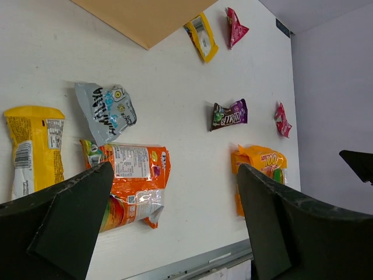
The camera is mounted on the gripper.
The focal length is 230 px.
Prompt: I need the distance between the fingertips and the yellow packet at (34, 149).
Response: 199 millimetres

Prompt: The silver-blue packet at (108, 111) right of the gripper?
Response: nope

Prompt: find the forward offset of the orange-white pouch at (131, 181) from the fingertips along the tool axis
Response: 81 millimetres

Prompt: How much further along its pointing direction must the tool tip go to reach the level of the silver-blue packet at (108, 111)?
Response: 158 millimetres

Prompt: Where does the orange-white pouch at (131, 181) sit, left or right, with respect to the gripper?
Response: left

